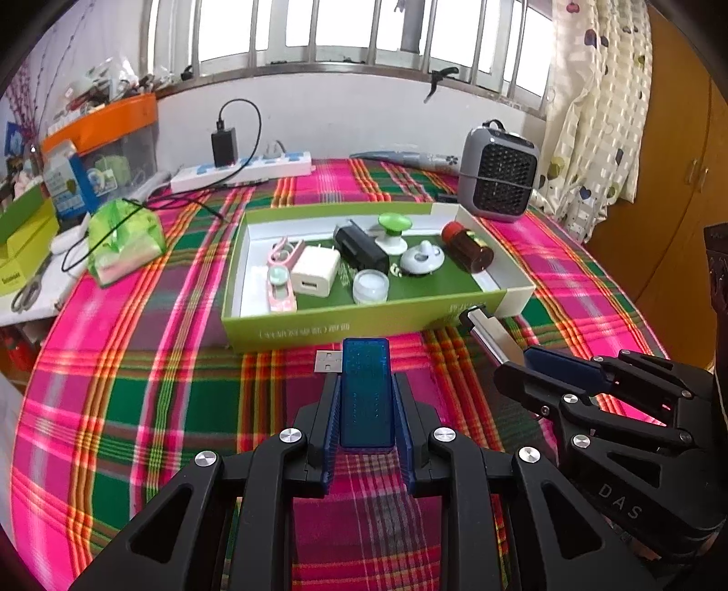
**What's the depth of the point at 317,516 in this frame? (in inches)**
4.4 in

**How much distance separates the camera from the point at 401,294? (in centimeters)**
23.1 cm

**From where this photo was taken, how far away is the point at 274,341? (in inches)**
6.9 in

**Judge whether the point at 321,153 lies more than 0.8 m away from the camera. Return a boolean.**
False

